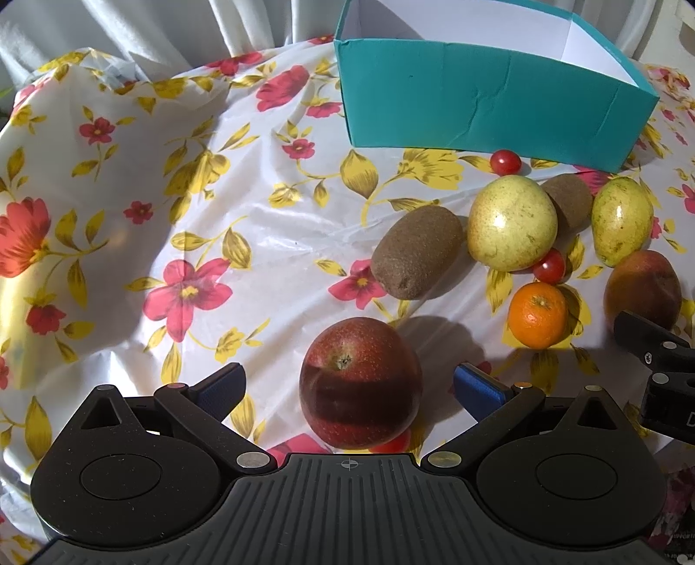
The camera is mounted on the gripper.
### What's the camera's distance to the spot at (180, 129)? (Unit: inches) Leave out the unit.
12.5

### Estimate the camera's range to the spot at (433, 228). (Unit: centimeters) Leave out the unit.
19.3

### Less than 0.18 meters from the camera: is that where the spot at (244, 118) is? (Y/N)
N

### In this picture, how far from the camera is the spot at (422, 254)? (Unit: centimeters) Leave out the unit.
18.6

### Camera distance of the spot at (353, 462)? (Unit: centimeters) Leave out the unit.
6.1

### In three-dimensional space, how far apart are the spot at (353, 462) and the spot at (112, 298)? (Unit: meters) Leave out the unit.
0.280

